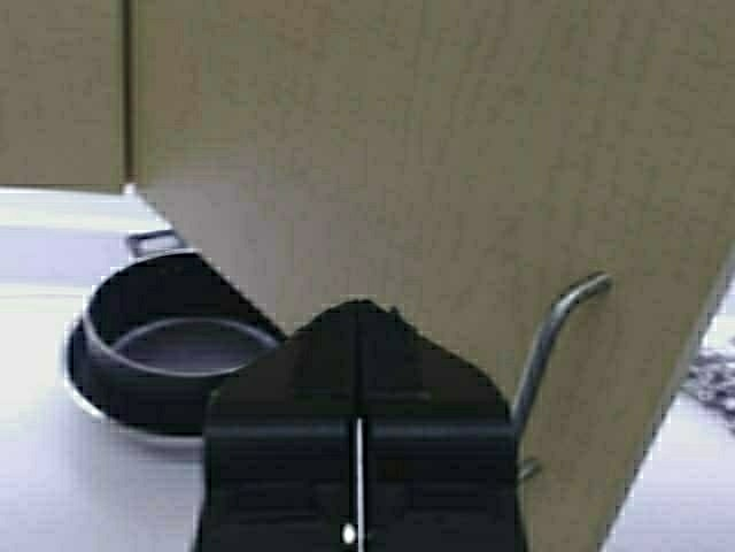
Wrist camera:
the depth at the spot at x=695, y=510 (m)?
0.839 m
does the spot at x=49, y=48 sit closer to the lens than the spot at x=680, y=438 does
yes
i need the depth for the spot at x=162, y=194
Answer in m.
0.571 m
